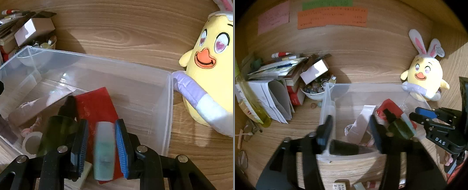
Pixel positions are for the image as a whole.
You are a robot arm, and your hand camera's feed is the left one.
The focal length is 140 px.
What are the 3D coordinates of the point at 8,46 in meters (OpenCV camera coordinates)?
(-0.252, -0.114, 0.228)

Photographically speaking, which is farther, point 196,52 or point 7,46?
point 7,46

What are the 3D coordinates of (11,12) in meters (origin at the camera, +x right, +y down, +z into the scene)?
(-0.282, -0.227, 0.235)

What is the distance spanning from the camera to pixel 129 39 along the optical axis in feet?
0.88

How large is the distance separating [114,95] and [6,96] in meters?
0.20

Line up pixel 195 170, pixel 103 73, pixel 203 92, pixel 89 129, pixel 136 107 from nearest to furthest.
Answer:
1. pixel 195 170
2. pixel 203 92
3. pixel 89 129
4. pixel 103 73
5. pixel 136 107

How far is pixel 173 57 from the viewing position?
26.9cm

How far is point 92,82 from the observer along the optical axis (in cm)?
21.8

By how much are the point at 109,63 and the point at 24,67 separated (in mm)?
168

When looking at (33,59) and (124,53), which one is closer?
(33,59)

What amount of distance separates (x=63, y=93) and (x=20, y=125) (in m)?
0.09

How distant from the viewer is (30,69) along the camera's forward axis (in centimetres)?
22.8

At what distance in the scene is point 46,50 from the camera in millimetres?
197

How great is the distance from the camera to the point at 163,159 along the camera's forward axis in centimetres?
7.4

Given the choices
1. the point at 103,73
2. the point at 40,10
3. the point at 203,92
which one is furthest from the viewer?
the point at 40,10

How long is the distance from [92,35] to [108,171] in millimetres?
270

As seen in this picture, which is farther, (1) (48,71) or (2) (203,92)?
(1) (48,71)

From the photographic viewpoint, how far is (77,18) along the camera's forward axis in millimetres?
254

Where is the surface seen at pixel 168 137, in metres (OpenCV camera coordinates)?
(0.045, 0.036, 0.105)

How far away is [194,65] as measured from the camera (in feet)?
0.56

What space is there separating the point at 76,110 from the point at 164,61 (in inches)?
8.59

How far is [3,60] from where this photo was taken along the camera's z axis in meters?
0.24

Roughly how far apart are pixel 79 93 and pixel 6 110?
14.3cm
